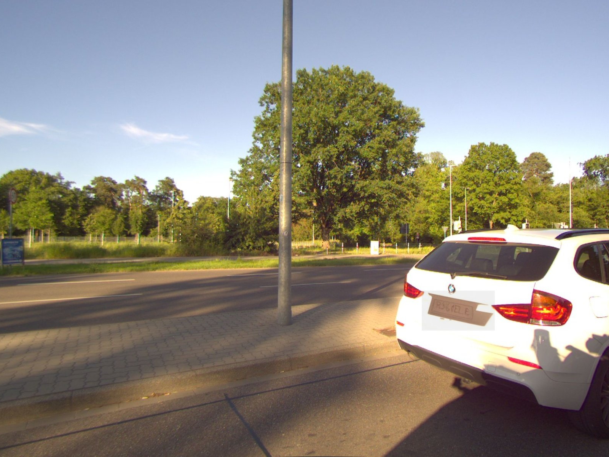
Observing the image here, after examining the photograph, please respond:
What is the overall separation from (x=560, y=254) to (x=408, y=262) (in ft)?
3.79

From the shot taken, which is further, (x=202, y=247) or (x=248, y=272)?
(x=202, y=247)

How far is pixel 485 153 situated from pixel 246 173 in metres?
56.2

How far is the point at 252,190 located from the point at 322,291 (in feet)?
64.2

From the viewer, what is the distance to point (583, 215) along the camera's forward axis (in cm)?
6712

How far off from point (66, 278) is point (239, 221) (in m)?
17.9

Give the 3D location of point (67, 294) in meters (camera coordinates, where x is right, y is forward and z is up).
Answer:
(-5.25, 8.60, -1.40)

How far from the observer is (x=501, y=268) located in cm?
269

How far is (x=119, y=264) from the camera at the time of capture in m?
15.8

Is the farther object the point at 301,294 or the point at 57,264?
the point at 57,264

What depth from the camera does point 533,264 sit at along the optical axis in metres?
2.61

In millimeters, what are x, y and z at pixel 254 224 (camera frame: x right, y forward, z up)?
(-3462, 26394, 288)

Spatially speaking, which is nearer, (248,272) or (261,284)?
(261,284)

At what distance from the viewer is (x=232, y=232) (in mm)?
26953

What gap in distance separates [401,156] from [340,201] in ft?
36.2

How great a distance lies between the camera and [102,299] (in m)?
7.97

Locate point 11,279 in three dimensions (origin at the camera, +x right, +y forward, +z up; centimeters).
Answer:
(-859, 1148, -144)

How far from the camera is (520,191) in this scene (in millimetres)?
74978

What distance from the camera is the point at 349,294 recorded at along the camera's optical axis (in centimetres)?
864

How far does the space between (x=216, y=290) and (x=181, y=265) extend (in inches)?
303

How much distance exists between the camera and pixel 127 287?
381 inches

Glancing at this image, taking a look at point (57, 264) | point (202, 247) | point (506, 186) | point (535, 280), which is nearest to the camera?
point (535, 280)

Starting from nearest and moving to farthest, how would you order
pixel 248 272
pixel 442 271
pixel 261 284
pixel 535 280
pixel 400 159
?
pixel 535 280 < pixel 442 271 < pixel 261 284 < pixel 248 272 < pixel 400 159
